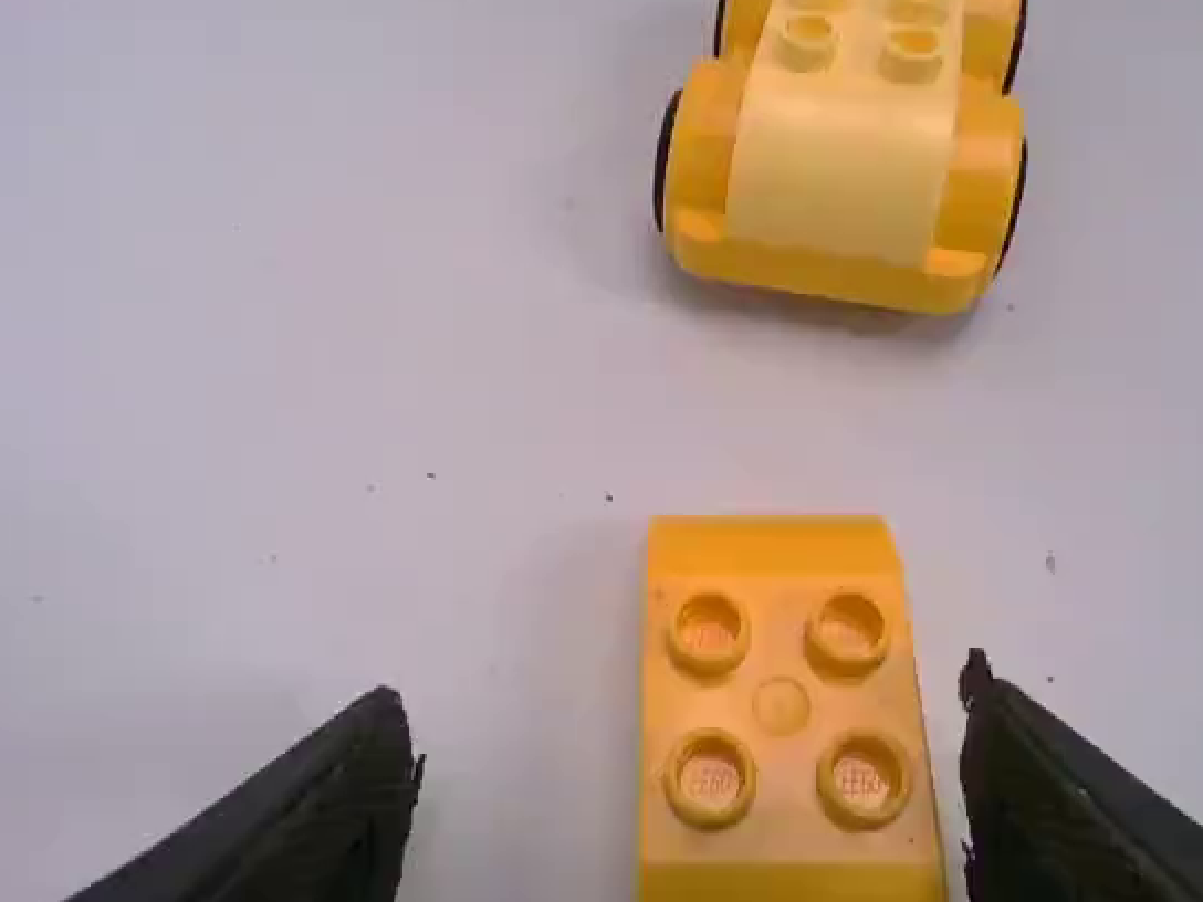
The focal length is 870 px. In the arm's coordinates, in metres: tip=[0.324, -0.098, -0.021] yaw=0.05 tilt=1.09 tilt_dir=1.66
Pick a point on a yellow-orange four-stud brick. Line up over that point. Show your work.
Yellow-orange four-stud brick: at (781, 704)
Where the gripper would land: (689, 730)
Error right in the picture: about 0.010 m
Error up in the picture: about 0.001 m
Picture right, in the arm's axes = (cos(yaw), sin(yaw)) = (cos(0.05), sin(0.05)) = (0.999, 0.050)
Picture up, in the arm's axes = (-sin(yaw), cos(yaw)) = (-0.050, 0.999)
Move = error right * picture right + error up * picture up = 0.010 * (0.999, 0.050) + 0.001 * (-0.050, 0.999) = (0.010, 0.001) m
Target = tip + move = (0.324, -0.098) + (0.010, 0.001) = (0.334, -0.097) m
Length of the move = sqrt(0.010^2 + 0.001^2) = 0.010 m
Lined up before the move (within 0.02 m)? 0.010 < 0.02, so yes
